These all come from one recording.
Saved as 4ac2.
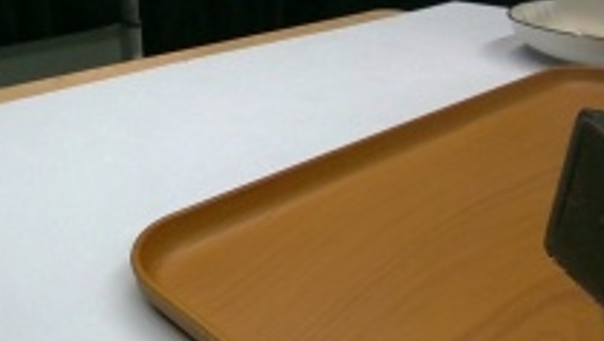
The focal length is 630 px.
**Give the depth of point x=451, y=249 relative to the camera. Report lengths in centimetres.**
Roughly 25.6 cm.

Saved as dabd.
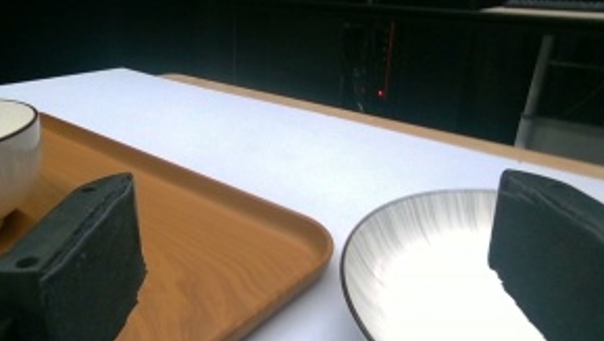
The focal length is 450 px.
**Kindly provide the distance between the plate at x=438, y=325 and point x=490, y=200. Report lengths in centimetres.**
Roughly 8.8 cm.

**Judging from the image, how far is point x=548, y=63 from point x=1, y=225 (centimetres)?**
Roughly 161.6 cm.

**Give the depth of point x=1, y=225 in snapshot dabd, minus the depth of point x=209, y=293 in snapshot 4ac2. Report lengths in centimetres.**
3.3 cm.

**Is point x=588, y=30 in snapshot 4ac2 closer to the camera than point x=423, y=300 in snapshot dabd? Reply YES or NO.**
NO.

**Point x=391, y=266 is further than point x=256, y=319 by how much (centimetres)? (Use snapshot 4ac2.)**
Roughly 3.4 cm.

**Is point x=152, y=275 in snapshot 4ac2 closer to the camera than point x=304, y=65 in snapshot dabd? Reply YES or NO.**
YES.

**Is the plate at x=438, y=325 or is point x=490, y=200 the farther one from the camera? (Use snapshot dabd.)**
Point x=490, y=200.

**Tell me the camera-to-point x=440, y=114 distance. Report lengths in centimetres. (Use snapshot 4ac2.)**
Roughly 36.8 cm.

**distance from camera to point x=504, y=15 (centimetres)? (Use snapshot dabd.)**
Roughly 105.0 cm.

